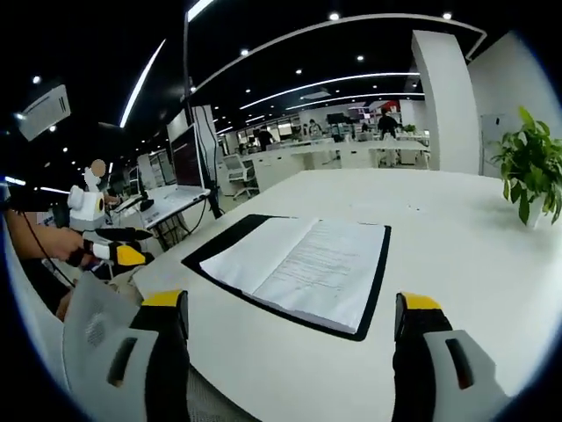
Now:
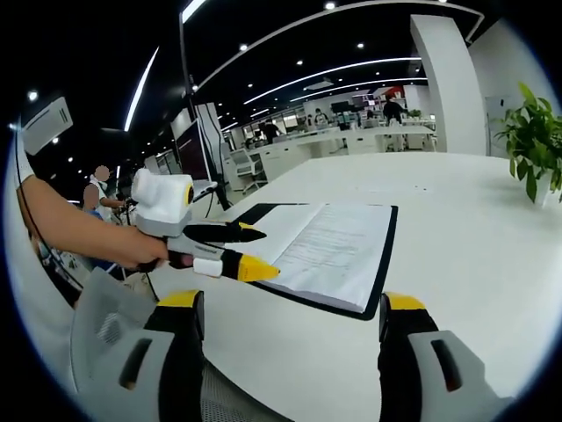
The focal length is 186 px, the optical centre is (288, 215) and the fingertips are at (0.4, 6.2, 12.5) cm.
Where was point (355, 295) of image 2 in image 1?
[348, 316]
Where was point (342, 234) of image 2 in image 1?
[335, 253]
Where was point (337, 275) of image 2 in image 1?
[330, 296]
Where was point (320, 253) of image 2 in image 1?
[313, 272]
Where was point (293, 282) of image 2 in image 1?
[286, 300]
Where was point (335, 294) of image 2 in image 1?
[327, 315]
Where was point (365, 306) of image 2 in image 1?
[357, 327]
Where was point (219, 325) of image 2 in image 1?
[207, 337]
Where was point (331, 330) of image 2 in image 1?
[322, 349]
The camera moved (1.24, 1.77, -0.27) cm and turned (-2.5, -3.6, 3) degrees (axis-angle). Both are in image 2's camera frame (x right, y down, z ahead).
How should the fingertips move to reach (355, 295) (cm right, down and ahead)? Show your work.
In image 1: (348, 316)
Lens distortion: too large to triangulate
Depth by eye ~ 22.3 cm
Right of the camera ~ 9.2 cm
Down from the camera ~ 10.8 cm
From the fingertips = (right, down, depth) - fingertips = (9.2, 10.8, 22.3) - (0.4, 6.2, 12.5) = (8.8, 4.6, 9.8) cm
Is that point where the fingertips would close? no
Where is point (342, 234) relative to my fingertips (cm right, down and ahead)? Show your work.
In image 1: (335, 253)
Lens distortion: small
With the camera's turn undone = (335, 253) rotated by (2.5, 3.6, -3) degrees = (349, 242)
Parallax in y = 242 - 234 = 8 px, too small to triangulate
Depth by eye ~ 36.5 cm
Right of the camera ~ 11.1 cm
Down from the camera ~ 3.9 cm
From the fingertips = (right, down, depth) - fingertips = (11.1, 3.9, 36.5) - (0.4, 6.2, 12.5) = (10.7, -2.3, 24.0) cm
Is that point where the fingertips would close? no
